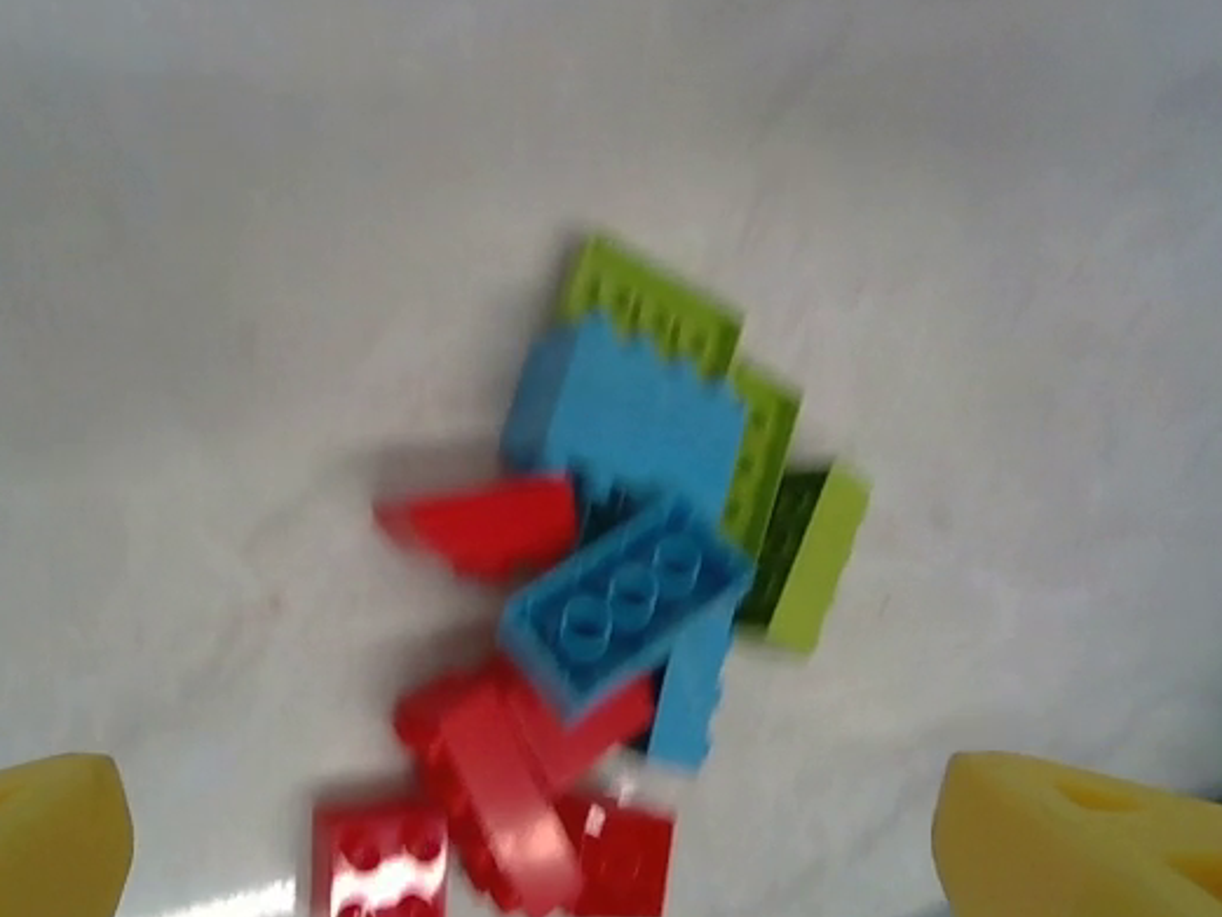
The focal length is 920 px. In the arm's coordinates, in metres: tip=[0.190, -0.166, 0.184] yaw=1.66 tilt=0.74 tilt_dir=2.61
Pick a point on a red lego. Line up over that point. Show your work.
Red lego: at (378, 850)
Spot straight below the gripper: (224, 663)
Gap right in the image: about 0.035 m
Gap up in the image: about -0.047 m
Image right, in the arm's axes = (cos(yaw), sin(yaw)) = (cos(1.66), sin(1.66)) = (-0.089, 0.996)
Image up, in the arm's axes = (-sin(yaw), cos(yaw)) = (-0.996, -0.089)
Move = gap right * image right + gap up * image up = 0.035 * (-0.089, 0.996) + (-0.047) * (-0.996, -0.089) = (0.044, 0.039) m
New position = tip + move = (0.190, -0.166) + (0.044, 0.039) = (0.234, -0.127) m
Distance to move = sqrt(0.044^2 + 0.039^2) = 0.059 m
Lined up already (within 0.02 m)? 0.059 >= 0.02, so no
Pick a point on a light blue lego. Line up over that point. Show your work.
Light blue lego: at (660, 580)
Spot straight below the gripper: (224, 663)
Gap right in the image: about 0.104 m
Gap up in the image: about 0.020 m
Image right, in the arm's axes = (cos(yaw), sin(yaw)) = (cos(1.66), sin(1.66)) = (-0.089, 0.996)
Image up, in the arm's axes = (-sin(yaw), cos(yaw)) = (-0.996, -0.089)
Move = gap right * image right + gap up * image up = 0.104 * (-0.089, 0.996) + 0.020 * (-0.996, -0.089) = (-0.029, 0.102) m
New position = tip + move = (0.190, -0.166) + (-0.029, 0.102) = (0.161, -0.064) m
Distance to move = sqrt((-0.029)^2 + 0.102^2) = 0.106 m
Lined up already (within 0.02 m)? 0.106 >= 0.02, so no
